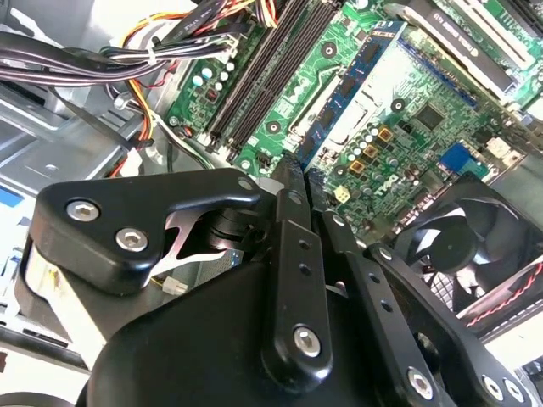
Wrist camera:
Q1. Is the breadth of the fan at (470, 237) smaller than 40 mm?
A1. no

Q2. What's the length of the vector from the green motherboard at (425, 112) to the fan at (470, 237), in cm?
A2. It comes to 11.4 cm.

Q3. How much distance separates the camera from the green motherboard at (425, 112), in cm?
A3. Roughly 28.1 cm.

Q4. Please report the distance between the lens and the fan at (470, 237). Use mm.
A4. It's about 227 mm away.

